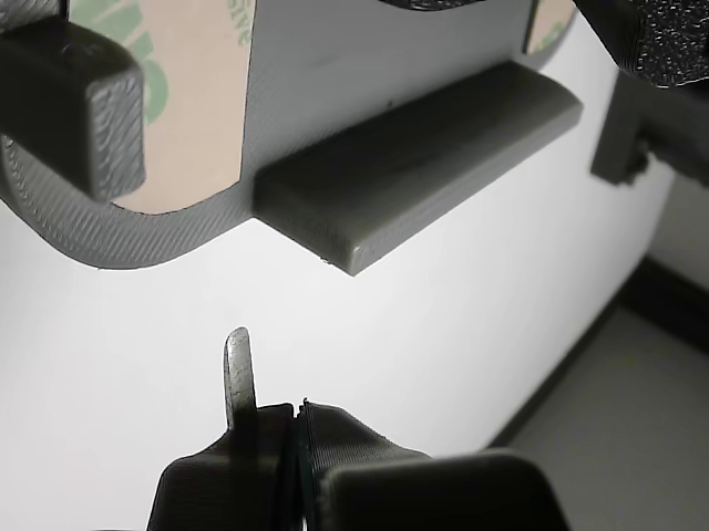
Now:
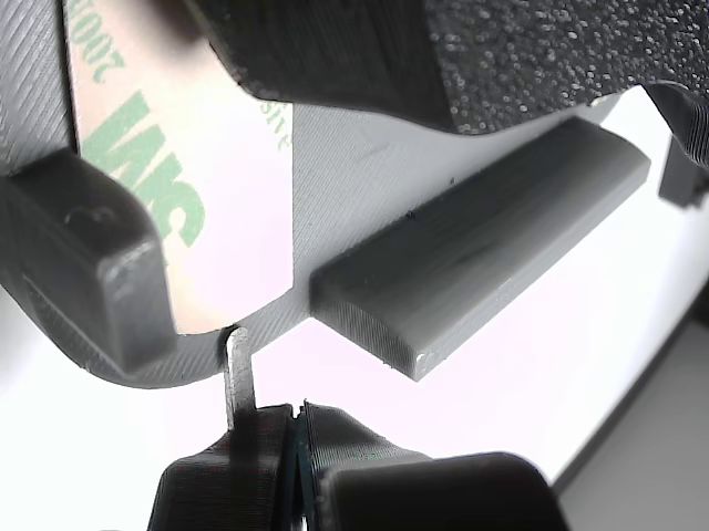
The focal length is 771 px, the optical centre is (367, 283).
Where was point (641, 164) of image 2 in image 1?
[574, 106]
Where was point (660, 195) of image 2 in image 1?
[592, 172]
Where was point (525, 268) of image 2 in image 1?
[459, 182]
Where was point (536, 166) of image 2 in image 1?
[472, 98]
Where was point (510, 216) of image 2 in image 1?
[445, 136]
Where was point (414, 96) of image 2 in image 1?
out of view
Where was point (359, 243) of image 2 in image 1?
[302, 149]
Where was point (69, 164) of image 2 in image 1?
[59, 24]
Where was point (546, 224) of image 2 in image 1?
[480, 146]
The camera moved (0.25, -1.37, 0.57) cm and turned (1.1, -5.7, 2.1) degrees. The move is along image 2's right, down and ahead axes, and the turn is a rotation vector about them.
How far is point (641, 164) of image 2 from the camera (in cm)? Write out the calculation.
Match in image 1: (574, 106)
Lens distortion: too large to triangulate
Estimated depth ≈ 16.0 cm
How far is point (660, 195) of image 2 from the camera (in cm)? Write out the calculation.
Match in image 1: (592, 172)
Lens distortion: too large to triangulate
Estimated depth ≈ 49.0 cm
